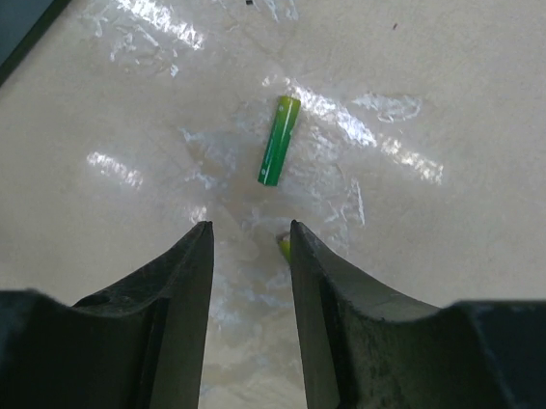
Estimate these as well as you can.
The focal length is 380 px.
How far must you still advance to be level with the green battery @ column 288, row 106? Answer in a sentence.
Along the gripper's pointing direction, the green battery @ column 288, row 106 lies ahead of the fingertips by 0.059 m.
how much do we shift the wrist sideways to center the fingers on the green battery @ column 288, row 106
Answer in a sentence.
The TCP must translate sideways to align with the green battery @ column 288, row 106, by 0.017 m to the right.
